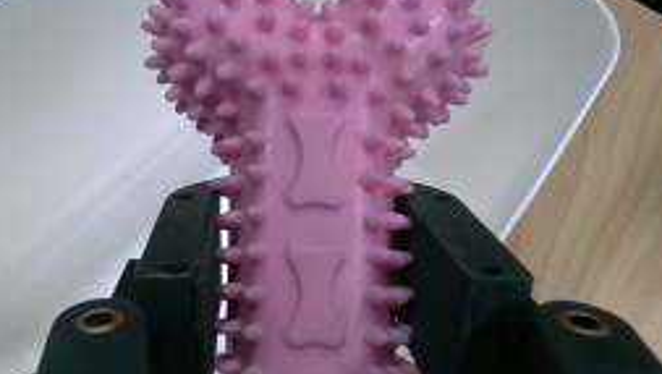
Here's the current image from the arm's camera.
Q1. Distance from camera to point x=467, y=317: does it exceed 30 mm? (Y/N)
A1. Y.

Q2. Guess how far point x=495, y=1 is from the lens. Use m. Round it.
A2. 0.26 m.

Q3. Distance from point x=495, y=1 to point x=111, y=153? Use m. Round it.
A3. 0.20 m.

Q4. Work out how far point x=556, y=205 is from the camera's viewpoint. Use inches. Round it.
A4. 14 in.

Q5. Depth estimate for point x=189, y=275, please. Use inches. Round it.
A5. 3 in.

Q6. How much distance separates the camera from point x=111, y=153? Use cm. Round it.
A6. 29 cm.

